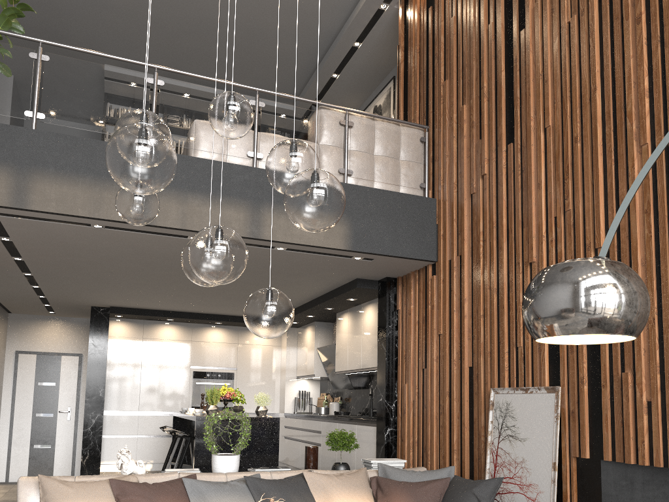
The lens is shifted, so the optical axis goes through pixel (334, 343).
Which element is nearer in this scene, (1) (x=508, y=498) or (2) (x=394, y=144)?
(1) (x=508, y=498)

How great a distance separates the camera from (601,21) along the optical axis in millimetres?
3648

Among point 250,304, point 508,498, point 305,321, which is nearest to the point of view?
point 250,304

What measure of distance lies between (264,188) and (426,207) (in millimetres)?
1554

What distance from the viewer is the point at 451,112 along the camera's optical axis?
5202 millimetres

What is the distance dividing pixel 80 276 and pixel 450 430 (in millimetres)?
4282

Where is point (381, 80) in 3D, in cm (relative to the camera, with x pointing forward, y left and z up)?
(787, -65, 362)

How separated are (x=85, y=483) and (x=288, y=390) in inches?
229

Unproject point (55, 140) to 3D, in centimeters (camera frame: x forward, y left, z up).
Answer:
(419, 204, 149)

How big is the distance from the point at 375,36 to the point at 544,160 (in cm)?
389

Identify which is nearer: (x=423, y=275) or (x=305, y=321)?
(x=423, y=275)

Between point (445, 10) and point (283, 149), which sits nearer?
point (283, 149)

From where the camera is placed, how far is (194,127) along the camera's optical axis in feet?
15.3

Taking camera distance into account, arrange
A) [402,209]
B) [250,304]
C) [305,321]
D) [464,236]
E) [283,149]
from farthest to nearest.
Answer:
[305,321]
[402,209]
[464,236]
[250,304]
[283,149]

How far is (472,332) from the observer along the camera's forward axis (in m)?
4.76

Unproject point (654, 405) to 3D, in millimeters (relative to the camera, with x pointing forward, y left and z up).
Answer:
(3113, -1744, -334)

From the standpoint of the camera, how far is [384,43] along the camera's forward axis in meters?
7.06

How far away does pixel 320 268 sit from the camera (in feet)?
18.6

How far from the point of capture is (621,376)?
3.35m

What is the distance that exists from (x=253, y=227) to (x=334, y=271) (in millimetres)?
1319

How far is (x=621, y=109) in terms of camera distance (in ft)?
11.3

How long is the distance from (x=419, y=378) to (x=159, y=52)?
573cm

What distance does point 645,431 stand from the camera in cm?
315
